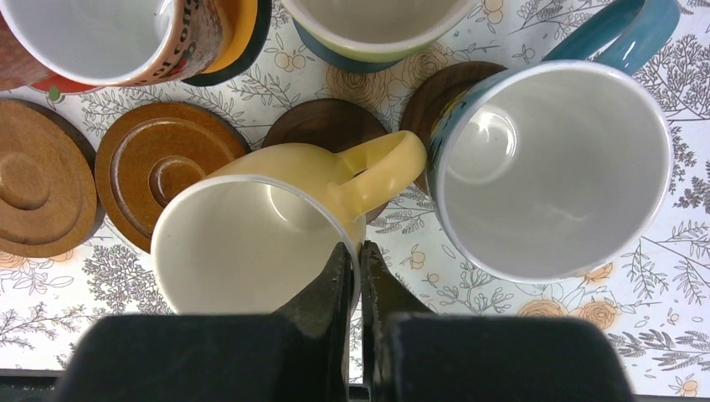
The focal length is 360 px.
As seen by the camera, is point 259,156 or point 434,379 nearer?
point 434,379

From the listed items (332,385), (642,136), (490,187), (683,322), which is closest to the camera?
(332,385)

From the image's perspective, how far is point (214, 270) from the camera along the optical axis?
0.541ft

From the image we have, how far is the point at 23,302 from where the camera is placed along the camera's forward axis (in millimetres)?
282

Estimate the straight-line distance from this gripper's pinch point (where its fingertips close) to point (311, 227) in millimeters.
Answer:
69

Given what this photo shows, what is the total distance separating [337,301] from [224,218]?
10.8cm

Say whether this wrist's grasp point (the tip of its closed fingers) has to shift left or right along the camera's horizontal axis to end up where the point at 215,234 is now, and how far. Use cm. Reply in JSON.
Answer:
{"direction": "left", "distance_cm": 6.6}

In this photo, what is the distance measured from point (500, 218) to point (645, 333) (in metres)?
0.19

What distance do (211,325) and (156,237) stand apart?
11.7 centimetres

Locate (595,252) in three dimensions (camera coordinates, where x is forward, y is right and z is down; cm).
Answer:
(13.9, 9.2, 1.8)

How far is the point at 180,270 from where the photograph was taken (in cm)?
14.8

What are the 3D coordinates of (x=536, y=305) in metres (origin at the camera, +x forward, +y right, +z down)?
(0.267, 0.132, 0.074)

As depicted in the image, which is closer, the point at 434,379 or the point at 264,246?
the point at 434,379

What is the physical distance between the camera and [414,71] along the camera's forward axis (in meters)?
0.22

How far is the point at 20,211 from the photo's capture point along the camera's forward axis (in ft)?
0.82

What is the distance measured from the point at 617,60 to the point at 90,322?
37.5cm

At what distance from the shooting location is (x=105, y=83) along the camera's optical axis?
14.1cm

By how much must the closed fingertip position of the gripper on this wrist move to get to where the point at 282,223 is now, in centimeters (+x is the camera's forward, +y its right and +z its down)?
(6.1, -4.3, -0.8)

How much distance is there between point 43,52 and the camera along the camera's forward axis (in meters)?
0.14

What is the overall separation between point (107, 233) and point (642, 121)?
31.7 cm

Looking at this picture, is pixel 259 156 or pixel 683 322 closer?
pixel 259 156

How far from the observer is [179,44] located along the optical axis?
14.4 cm

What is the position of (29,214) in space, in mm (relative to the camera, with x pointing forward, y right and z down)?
(250, -230, 7)

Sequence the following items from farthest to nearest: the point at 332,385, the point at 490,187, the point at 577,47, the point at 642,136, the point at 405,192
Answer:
the point at 405,192, the point at 490,187, the point at 577,47, the point at 642,136, the point at 332,385

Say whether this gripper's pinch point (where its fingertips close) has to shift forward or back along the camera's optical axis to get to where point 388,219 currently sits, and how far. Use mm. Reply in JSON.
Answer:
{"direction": "forward", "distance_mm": 101}

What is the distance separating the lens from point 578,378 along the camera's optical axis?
0.03 metres
